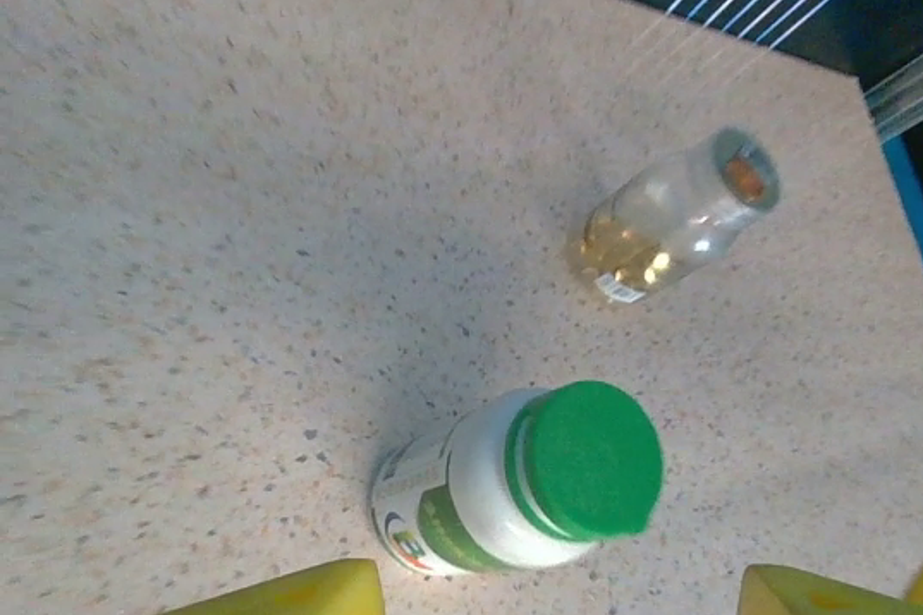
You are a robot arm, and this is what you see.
Width-wise, the green cap at (x=590, y=449) comes in at 4.1 centimeters.
The real-world width of the bottle at (x=544, y=474) is close to 4.7 centimeters.
